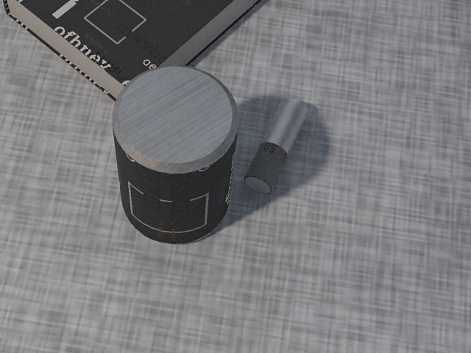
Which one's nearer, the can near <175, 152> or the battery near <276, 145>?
the can
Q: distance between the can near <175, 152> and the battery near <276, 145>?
5.0 in
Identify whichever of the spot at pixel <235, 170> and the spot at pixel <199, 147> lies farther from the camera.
the spot at pixel <235, 170>
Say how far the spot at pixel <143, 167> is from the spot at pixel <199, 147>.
1.3 in
